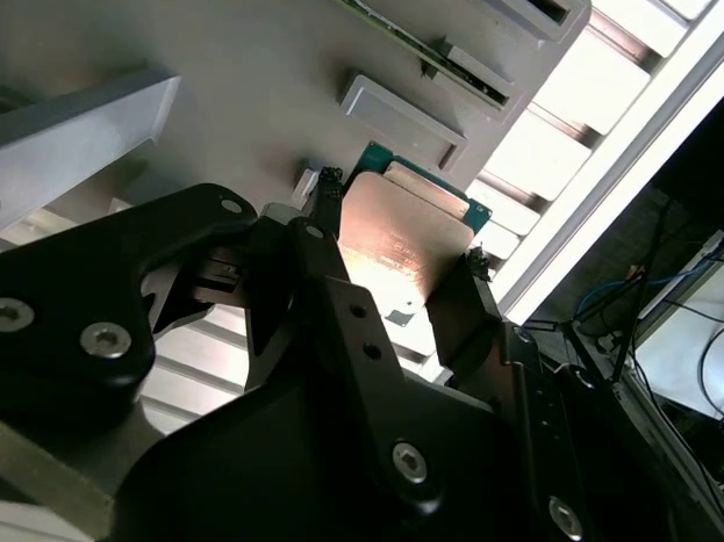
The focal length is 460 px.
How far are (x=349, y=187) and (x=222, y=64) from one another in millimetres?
109

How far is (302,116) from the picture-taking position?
0.694 feet

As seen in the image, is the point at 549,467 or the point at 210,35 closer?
the point at 549,467

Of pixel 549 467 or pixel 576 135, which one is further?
pixel 576 135

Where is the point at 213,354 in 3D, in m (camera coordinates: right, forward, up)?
(-0.095, 0.293, -0.053)

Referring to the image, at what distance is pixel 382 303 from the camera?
6.14 inches

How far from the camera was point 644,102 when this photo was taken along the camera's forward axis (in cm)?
21.6

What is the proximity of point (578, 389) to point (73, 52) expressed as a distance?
0.233m

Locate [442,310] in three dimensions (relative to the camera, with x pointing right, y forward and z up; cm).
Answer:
(2.6, 14.7, -1.3)

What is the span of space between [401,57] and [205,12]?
3.33 inches

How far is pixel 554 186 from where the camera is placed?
0.237 m

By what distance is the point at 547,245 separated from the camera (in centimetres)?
25.6

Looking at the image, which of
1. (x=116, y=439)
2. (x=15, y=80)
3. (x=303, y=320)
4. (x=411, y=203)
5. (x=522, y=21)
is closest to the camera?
(x=116, y=439)

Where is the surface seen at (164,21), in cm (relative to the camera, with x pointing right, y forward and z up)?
(-8.3, 19.2, 10.5)

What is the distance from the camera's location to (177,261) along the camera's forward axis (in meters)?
0.091

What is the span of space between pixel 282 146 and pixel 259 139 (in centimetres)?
1.1

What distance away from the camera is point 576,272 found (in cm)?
126.1

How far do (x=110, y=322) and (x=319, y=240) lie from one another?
5.1 cm

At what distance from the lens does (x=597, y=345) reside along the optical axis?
1347mm

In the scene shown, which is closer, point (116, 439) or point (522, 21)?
point (116, 439)

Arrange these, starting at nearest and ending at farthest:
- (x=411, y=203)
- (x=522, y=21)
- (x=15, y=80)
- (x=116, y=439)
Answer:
(x=116, y=439) < (x=411, y=203) < (x=522, y=21) < (x=15, y=80)

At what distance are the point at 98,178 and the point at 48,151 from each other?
11.0 centimetres

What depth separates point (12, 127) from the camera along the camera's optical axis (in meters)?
0.114
